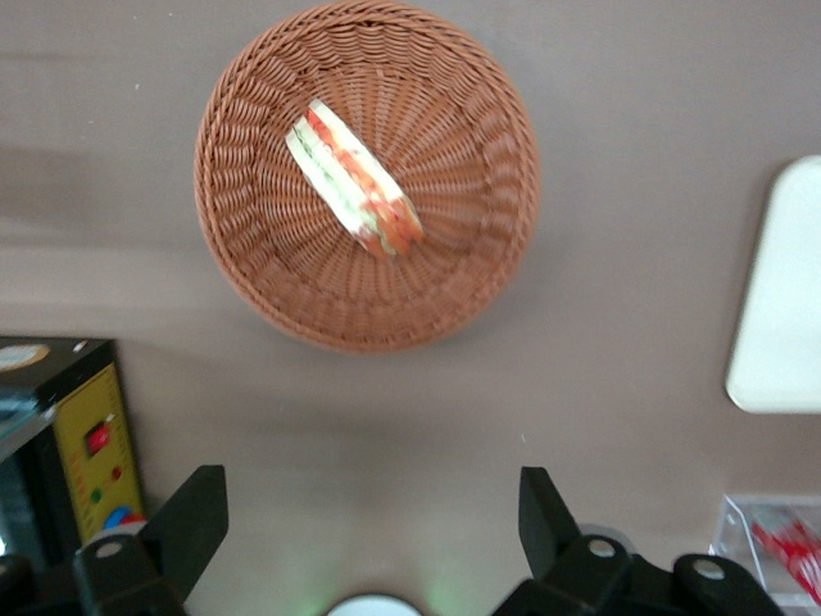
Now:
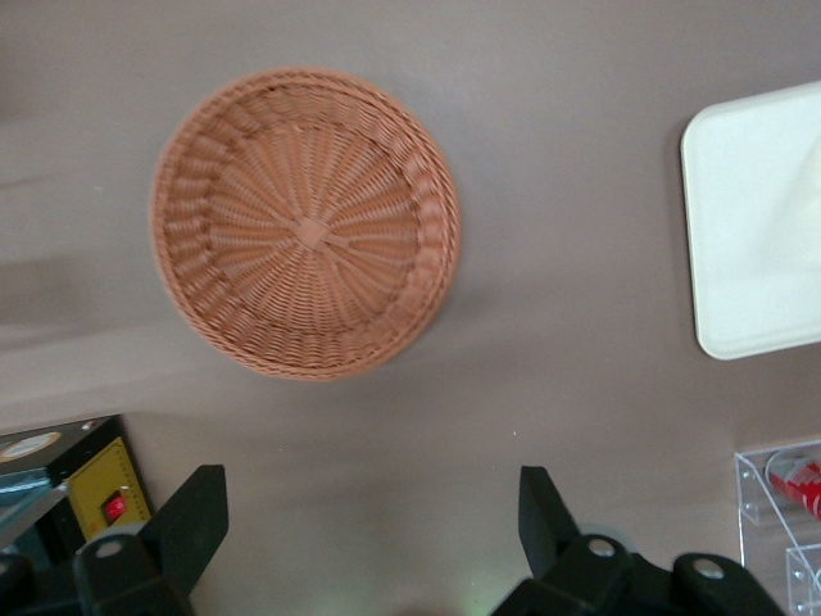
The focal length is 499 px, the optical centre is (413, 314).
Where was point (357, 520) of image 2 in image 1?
[344, 491]
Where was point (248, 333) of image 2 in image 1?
[277, 285]
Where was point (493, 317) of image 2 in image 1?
[533, 321]
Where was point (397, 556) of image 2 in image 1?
[376, 532]
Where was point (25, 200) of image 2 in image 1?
[46, 79]
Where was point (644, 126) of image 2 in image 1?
[742, 159]
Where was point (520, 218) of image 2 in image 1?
[589, 226]
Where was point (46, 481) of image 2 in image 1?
[33, 405]
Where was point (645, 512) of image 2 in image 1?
[626, 535]
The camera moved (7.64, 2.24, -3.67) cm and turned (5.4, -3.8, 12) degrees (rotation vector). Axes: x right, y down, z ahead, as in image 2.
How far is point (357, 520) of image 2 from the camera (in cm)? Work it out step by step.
Match in image 1: (344, 491)
Lens distortion: small
Corrected for the turn = (344, 491) rotated by (-5.4, 3.8, -12) degrees = (420, 552)
Shift in x = 420 − 357 = 63 px
Pixels from centre = 420 − 413 = 7 px
Depth = (focal length × move right − pixels from centre × move ahead) / shift = (499 × 7.64 − 7 × (-3.67)) / 63 = (3812.36 − (-25.69)) / 63 = 3838.05 / 63 = 60.9 cm
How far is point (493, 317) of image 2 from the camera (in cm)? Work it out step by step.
Match in image 1: (533, 321)
Lens distortion: small
Corrected for the turn = (533, 321) rotated by (-5.4, 3.8, -12) degrees = (573, 339)
Shift in x = 573 − 493 = 80 px
Pixels from centre = 573 − 413 = 160 px
Depth = (focal length × move right − pixels from centre × move ahead) / shift = (499 × 7.64 − 160 × (-3.67)) / 80 = (3812.36 − (-587.2)) / 80 = 4399.56 / 80 = 55.0 cm
